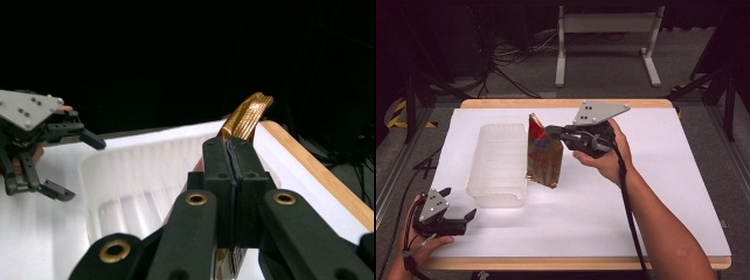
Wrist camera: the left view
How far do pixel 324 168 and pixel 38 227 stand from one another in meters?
0.51

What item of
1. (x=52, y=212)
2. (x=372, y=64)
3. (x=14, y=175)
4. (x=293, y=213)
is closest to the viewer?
(x=293, y=213)

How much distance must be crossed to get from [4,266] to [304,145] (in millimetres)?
1612

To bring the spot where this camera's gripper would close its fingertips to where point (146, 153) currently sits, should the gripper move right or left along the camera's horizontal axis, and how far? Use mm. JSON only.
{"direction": "left", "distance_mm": 72}

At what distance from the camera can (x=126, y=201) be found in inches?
15.33

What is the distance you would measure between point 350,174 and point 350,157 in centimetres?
10.6

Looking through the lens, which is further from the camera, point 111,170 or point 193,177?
point 111,170

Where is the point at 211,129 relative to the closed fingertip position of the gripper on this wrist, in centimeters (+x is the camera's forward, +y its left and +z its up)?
(44.3, -3.6, 2.8)

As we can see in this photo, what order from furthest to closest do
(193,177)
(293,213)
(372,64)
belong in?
(372,64), (193,177), (293,213)

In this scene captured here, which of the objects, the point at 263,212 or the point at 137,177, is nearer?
the point at 263,212

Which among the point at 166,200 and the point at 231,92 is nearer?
the point at 166,200

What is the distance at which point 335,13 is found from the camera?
110.6 centimetres

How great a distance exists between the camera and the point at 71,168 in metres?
0.43

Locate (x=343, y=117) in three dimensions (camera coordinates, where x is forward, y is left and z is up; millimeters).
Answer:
(1394, -902, 131)

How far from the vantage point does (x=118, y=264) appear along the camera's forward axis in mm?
51

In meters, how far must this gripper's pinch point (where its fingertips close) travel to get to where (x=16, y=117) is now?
0.27

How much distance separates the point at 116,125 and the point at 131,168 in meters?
1.08

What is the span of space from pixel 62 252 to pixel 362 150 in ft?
5.50

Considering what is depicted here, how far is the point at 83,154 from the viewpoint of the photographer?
46.0cm

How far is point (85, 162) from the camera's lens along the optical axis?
32.3 cm

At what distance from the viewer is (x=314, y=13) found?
1.10m

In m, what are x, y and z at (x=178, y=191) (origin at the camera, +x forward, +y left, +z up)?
(0.412, 0.014, -0.084)

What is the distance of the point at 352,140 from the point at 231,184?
163.0 centimetres

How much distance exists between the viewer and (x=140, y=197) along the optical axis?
15.59 inches

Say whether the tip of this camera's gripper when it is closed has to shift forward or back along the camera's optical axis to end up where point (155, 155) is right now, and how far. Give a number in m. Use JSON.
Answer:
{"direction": "forward", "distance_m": 0.259}

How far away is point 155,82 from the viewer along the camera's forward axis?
1.29m

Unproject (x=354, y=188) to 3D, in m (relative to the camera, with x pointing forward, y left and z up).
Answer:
(1.363, -0.944, -0.274)
